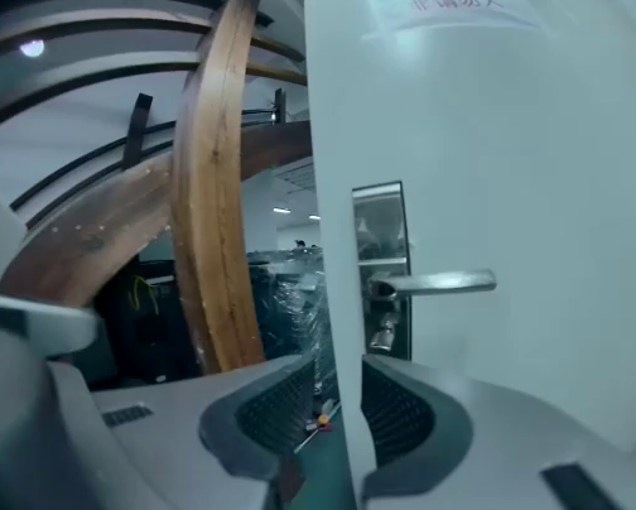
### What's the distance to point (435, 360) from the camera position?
Approx. 8.6 inches.

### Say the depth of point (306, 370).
Approx. 3.7 inches.

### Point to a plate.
(377, 230)

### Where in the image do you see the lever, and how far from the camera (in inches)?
(439, 284), 6.2 inches

